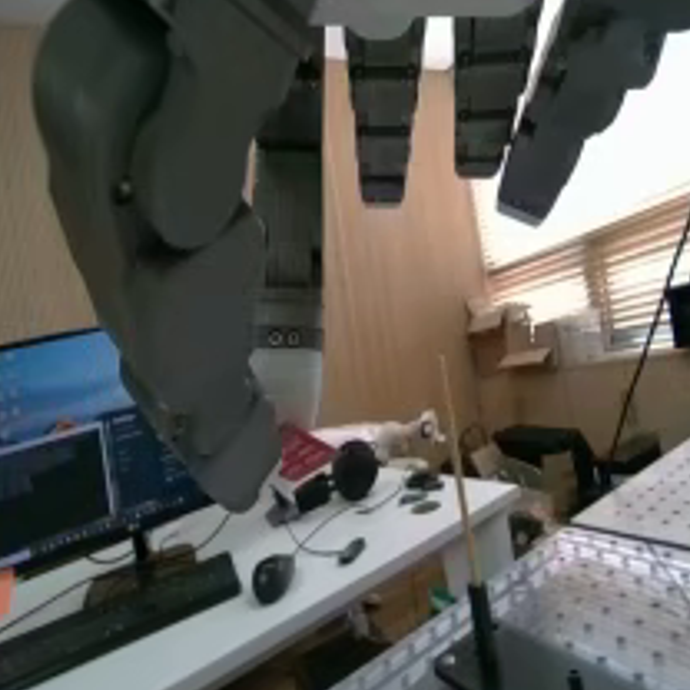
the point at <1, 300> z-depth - 227.6 centimetres
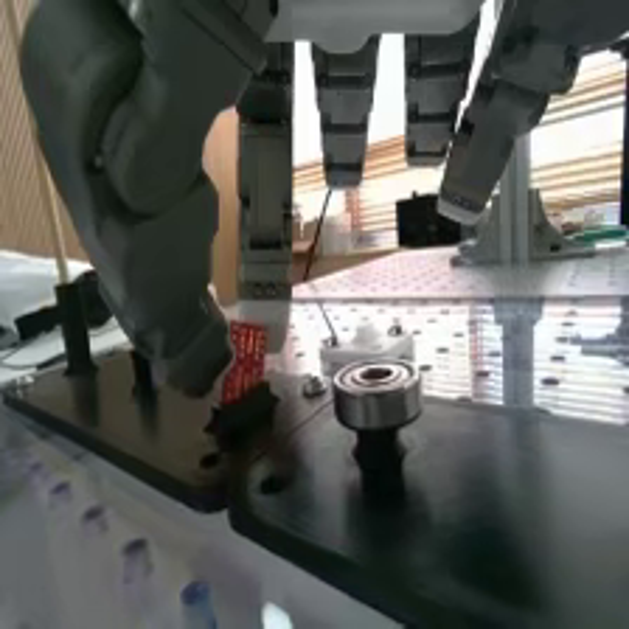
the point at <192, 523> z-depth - 10.2 centimetres
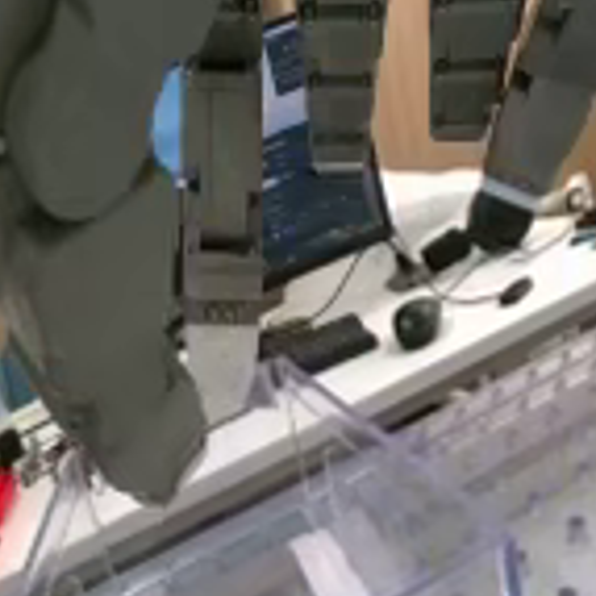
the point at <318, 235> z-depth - 99.2 centimetres
